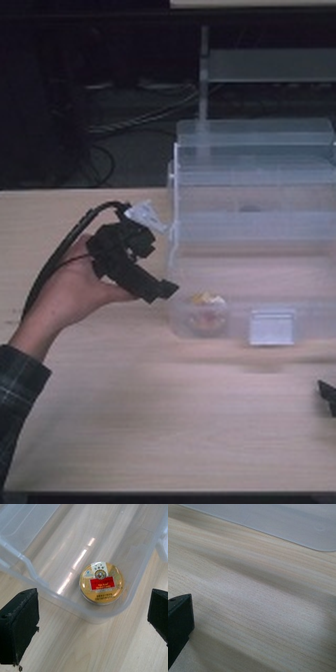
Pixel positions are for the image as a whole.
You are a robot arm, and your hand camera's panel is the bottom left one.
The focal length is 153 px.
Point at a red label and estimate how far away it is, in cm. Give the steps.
Location: (101, 583)
Endpoints: (91, 584), (114, 582)
Apparent size = sqrt((114 - 91)^2 + (584 - 582)^2) = 23 px
Physical size ≈ 3.6 cm
Distance from the camera = focal length * physical size / apparent size = 153 * 3.6 / 23 = 23.9 cm
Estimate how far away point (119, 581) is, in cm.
23.8
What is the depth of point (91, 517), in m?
0.321
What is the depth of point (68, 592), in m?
0.264
